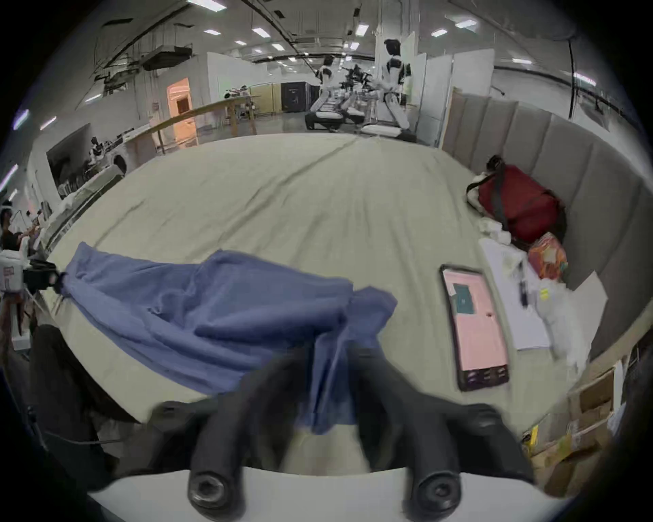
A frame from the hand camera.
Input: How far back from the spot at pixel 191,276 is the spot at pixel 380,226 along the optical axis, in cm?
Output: 9.2
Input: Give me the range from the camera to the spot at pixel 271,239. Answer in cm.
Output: 26.9
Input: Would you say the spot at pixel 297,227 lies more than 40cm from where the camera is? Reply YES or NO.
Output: NO.
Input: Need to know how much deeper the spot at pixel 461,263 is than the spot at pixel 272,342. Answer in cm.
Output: 11.3
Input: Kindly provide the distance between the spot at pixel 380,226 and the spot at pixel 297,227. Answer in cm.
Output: 13.0
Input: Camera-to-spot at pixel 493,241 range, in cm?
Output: 27.9
